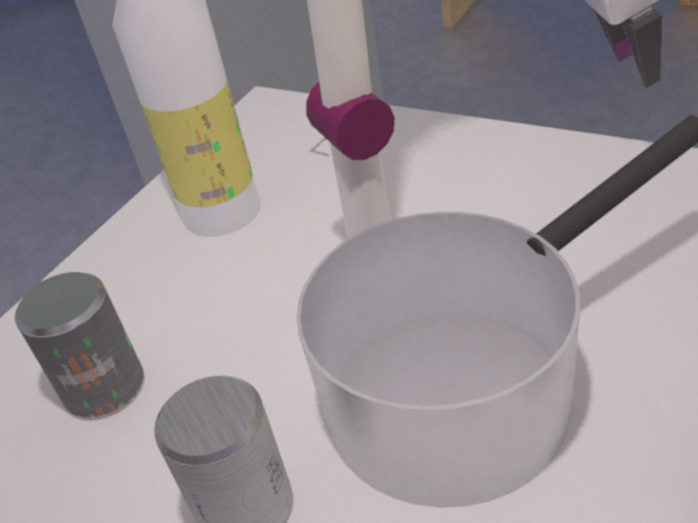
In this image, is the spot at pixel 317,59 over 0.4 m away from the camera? Yes
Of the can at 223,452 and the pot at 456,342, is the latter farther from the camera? Yes
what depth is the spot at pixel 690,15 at Approx. 2.608 m
